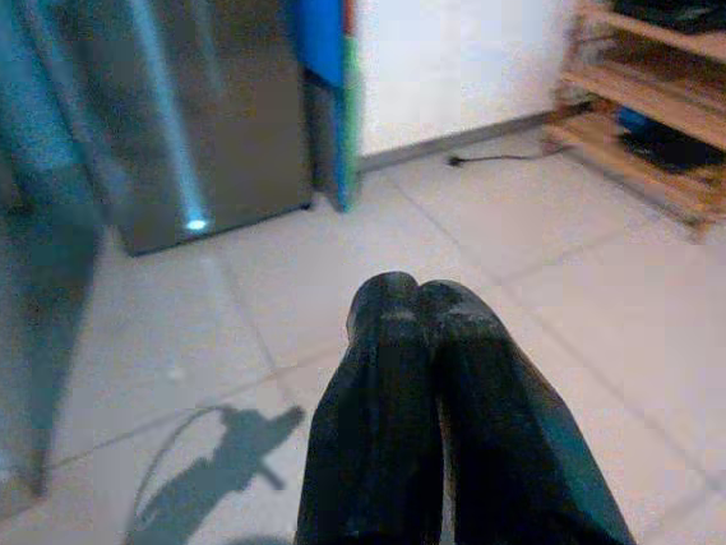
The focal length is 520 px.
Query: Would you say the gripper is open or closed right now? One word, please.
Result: Closed
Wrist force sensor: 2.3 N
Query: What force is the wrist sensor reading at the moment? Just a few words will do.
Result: 2.3 N
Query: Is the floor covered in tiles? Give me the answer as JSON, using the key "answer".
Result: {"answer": "yes"}
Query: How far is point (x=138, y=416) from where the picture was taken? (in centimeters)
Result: 91.5
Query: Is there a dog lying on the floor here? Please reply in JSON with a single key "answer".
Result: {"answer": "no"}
